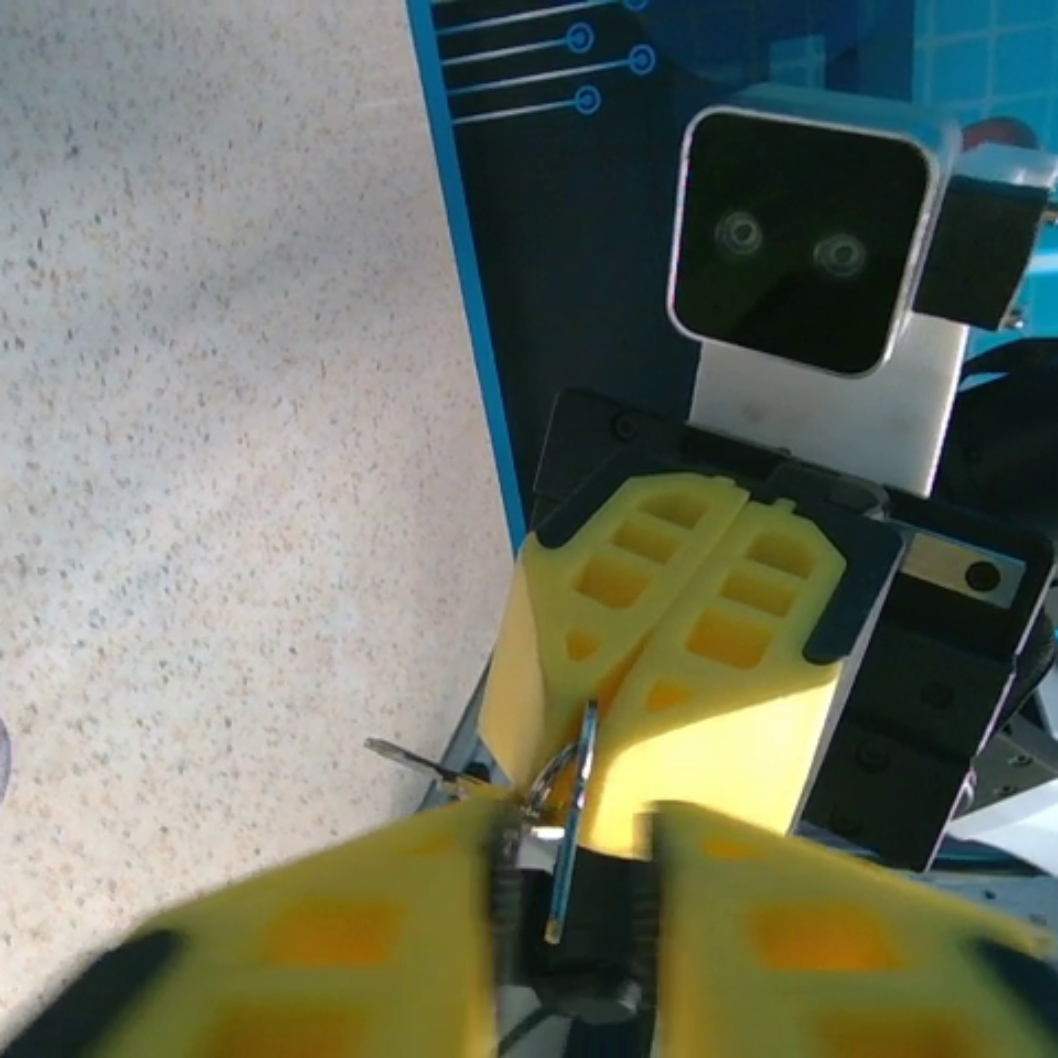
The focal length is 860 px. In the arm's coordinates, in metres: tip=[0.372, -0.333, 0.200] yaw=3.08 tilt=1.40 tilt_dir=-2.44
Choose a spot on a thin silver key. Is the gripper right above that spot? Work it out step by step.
Thin silver key: pixel (569, 825)
Spot straight below the gripper: left of the image
Offset right in the image ≈ 0.008 m
Offset up in the image ≈ 0.001 m
Image right, in the arm's axes = (cos(yaw), sin(yaw)) = (cos(3.08), sin(3.08)) = (-0.998, 0.062)
Image up, in the arm's axes = (-sin(yaw), cos(yaw)) = (-0.062, -0.998)
Move = offset right · image right + offset up · image up = 0.008 · (-0.998, 0.062) + 0.001 · (-0.062, -0.998) = (-0.008, -0.001) m
Target = tip + move = (0.372, -0.333) + (-0.008, -0.001) = (0.364, -0.334) m
Length of the move = √((-0.008)² + (-0.001)²) = 0.008 m
Lined up (within 0.02 m)? 0.008 < 0.02, so yes
